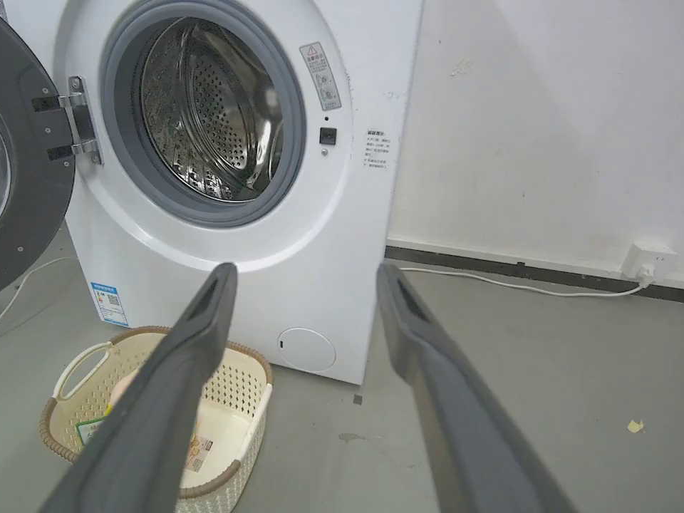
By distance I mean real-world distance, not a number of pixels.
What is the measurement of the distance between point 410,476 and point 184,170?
721mm

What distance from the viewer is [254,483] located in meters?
0.53

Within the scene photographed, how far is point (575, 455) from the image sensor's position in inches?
24.74

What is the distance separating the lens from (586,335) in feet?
2.95

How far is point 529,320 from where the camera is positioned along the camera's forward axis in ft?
3.07

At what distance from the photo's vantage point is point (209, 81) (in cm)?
72.7

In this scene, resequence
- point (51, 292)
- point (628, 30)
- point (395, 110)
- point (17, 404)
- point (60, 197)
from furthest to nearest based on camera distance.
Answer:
point (51, 292), point (628, 30), point (17, 404), point (60, 197), point (395, 110)

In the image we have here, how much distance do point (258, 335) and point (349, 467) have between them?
27.0cm

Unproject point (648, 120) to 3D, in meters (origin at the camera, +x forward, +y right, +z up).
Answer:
(0.844, 0.691, 0.307)

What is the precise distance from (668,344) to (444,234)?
0.57 m

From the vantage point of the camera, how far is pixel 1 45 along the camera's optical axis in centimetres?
38.3

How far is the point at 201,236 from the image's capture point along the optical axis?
0.59 meters

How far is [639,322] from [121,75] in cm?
126.6

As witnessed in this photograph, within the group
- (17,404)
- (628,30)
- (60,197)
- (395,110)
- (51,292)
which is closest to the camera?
(395,110)

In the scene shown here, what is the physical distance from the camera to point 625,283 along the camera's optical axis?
1.04 metres

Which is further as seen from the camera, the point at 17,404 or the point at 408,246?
the point at 408,246

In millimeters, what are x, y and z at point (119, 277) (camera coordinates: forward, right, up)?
(656, -449, -42)

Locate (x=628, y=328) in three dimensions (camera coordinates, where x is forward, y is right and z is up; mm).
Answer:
(931, 702, -178)

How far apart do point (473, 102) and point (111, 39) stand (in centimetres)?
78.1

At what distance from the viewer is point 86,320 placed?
0.79 metres

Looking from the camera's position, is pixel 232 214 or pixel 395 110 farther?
pixel 232 214

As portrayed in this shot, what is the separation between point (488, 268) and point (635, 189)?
39.0 centimetres

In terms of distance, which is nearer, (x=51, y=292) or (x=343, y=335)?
(x=343, y=335)
